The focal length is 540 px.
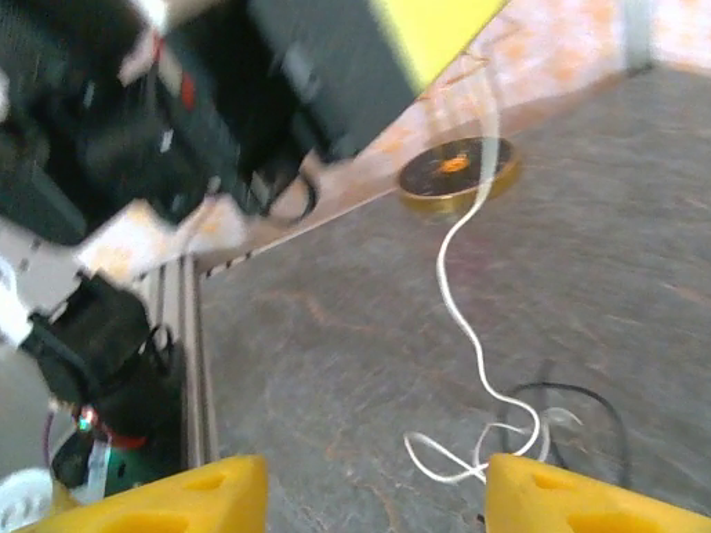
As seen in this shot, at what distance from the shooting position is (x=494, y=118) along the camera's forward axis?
80.4 cm

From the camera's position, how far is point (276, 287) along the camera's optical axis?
625 millimetres

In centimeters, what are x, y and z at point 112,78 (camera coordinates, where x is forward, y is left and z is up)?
(23.6, 10.4, 8.1)

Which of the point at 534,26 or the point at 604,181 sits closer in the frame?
the point at 604,181

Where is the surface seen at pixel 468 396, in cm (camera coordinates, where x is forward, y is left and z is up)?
(40.4, -8.6, -9.9)

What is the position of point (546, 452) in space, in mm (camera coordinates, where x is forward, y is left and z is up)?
(346, -125, -122)

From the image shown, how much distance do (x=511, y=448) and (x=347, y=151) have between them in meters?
0.256

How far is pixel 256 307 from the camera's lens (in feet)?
1.992

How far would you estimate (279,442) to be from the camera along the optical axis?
43.4 cm

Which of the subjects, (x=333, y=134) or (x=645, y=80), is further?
(x=645, y=80)

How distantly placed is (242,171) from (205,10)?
49 millimetres

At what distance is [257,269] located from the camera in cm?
67.4

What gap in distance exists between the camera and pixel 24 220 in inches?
11.33

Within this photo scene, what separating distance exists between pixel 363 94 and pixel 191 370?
442 millimetres

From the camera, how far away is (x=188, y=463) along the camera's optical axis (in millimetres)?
444

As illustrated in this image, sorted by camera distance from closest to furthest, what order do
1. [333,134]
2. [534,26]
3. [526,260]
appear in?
[333,134]
[526,260]
[534,26]

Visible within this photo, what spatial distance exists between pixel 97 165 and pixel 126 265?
55.2 centimetres

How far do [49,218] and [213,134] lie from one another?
6.02 inches

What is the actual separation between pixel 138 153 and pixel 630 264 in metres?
0.399

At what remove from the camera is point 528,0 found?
0.738m

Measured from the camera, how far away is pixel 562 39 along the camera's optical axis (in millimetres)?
775

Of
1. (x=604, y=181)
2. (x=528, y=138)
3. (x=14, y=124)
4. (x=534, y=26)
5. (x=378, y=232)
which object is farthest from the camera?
(x=534, y=26)

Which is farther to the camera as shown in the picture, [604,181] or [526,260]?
[604,181]
